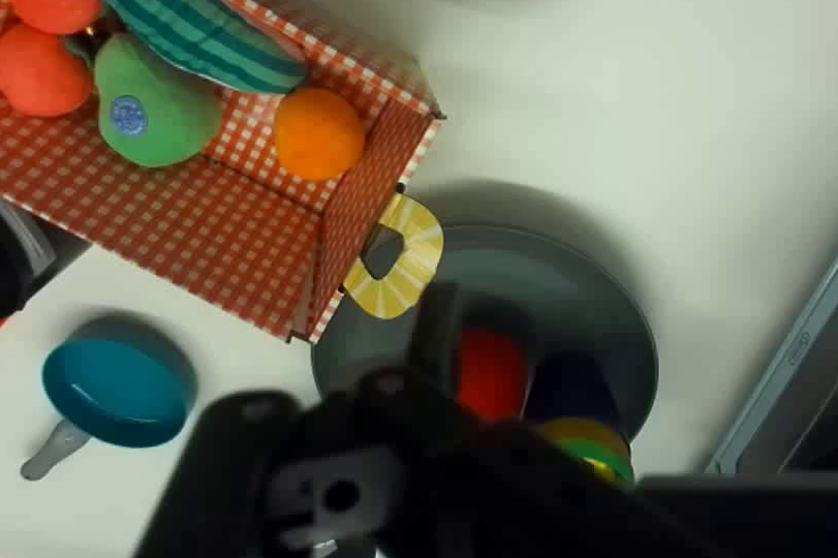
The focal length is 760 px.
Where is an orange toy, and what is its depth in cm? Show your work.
Location: (316, 127)
Edges: (319, 89), (319, 180)
Span in pixels = 180 - 89 = 91 px
True span ~ 5.4 cm
Distance from the camera = focal length * true span / span in pixels = 760 * 5.4 / 91 = 45.1 cm
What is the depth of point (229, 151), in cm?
50.4
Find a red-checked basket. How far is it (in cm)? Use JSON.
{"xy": [247, 233], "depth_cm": 48.0}
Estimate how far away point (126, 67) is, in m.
0.428
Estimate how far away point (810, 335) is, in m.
0.514
